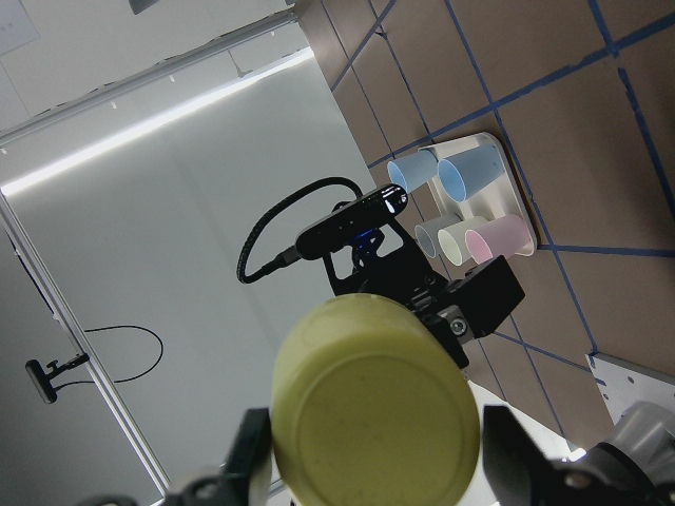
Q: What depth would a depth sensor at the camera report for the spot at pixel x=325, y=456? A rough figure will do.
A: Approx. 14 centimeters
Q: Let me know the depth of the spot at pixel x=238, y=455. A rough figure will do.
A: Approx. 12 centimeters
Q: Please estimate how far the spot at pixel x=575, y=205 lies from the spot at pixel x=234, y=117. A rough figure will do.
A: Approx. 183 centimeters
Q: From the camera, how far is the spot at pixel x=584, y=117? A rough figure will do.
A: Approx. 58 centimeters
Q: between the spot at pixel x=575, y=205 and the spot at pixel x=295, y=21 which is further from camera
A: The spot at pixel x=295, y=21
Q: Is the distance from the camera to the spot at pixel x=295, y=403 smaller than the distance from the camera to the spot at pixel x=234, y=117?
A: Yes
Q: need distance the spot at pixel x=238, y=455 to the spot at pixel x=584, y=117
A rough figure will do.
A: Approx. 59 centimeters
